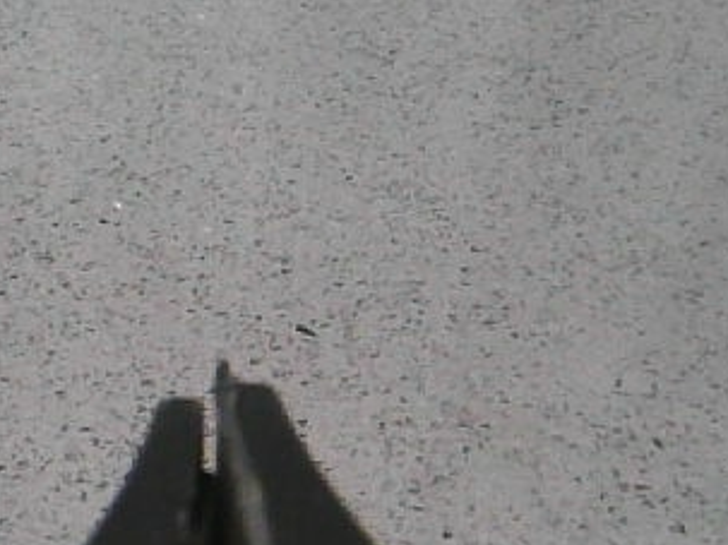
From the camera, the spot at <592, 18> is more distant than the spot at <347, 452> by 16.6 centimeters.
The spot at <690, 370> lies at roughly 36.2 centimeters from the camera.
A string stretched from the spot at <327, 267> to the spot at <99, 356> would measure 7.8 centimeters.
The spot at <99, 356> lies at roughly 34.1 centimeters from the camera.
